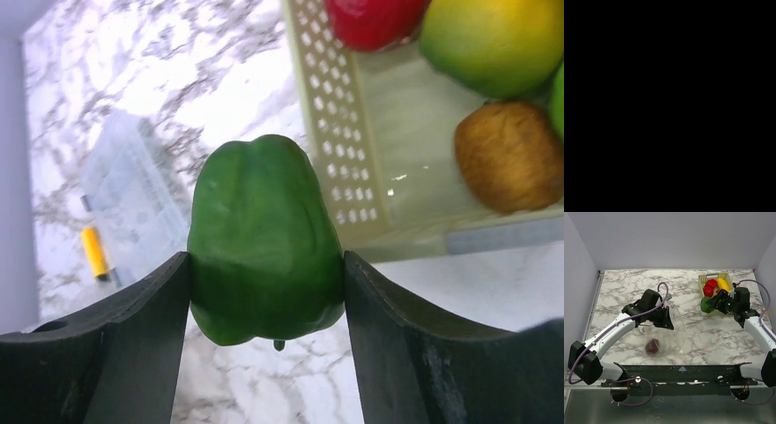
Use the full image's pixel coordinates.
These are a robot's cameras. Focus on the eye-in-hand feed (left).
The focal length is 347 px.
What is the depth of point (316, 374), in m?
0.31
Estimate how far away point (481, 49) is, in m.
0.17
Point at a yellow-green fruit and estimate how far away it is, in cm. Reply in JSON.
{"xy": [493, 45], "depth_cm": 16.4}
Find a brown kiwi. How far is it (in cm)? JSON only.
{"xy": [510, 155], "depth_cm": 18.2}
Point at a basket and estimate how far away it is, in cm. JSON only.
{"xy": [339, 150], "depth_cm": 22.1}
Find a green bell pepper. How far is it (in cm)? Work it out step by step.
Position in the image: (265, 239)
Edges: (258, 137), (270, 339)
Apparent span = sqrt((270 - 258)**2 + (339 - 137)**2) = 202 px
Real span ~ 8.3 cm
Depth = focal length * real span / apparent span = 347 * 8.3 / 202 = 14.3 cm
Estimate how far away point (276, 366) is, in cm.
33.9
